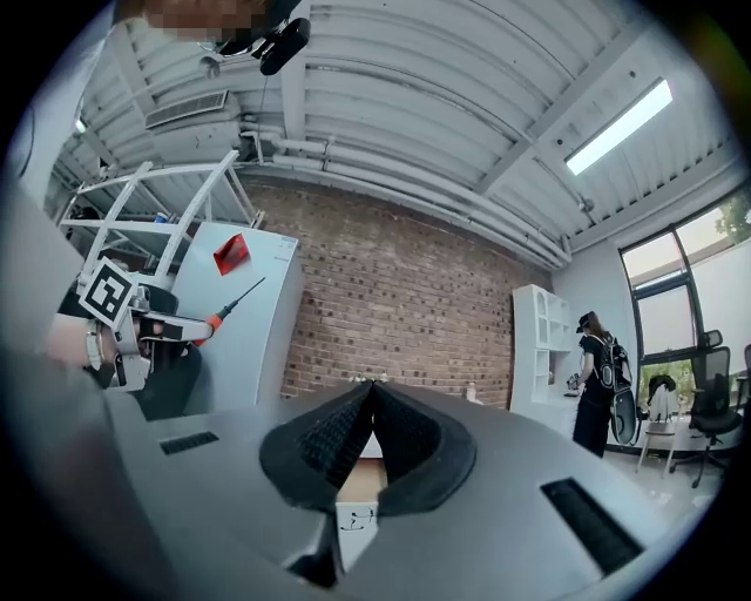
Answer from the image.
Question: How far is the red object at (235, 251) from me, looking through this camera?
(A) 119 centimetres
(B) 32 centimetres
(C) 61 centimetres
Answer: C

